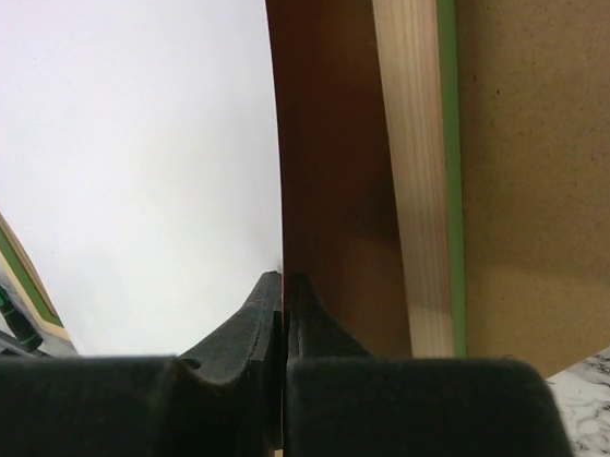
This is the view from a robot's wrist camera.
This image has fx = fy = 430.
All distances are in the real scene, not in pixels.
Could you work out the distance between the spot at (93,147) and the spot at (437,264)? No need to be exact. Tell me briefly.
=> Somewhere around 182 millimeters.
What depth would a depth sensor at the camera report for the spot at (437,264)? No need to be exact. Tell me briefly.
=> The spot at (437,264) sits about 131 millimeters away.
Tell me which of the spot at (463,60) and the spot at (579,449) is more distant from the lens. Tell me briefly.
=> I'd go with the spot at (579,449).
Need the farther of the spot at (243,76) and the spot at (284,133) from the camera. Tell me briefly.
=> The spot at (243,76) is farther.
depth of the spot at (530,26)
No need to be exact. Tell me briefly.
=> Somewhere near 106 millimeters.
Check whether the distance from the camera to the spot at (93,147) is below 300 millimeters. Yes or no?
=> Yes
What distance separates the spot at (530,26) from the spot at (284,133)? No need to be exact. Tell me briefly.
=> 73 millimeters or so.
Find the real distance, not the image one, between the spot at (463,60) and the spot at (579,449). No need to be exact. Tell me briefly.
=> It comes to 164 millimeters.
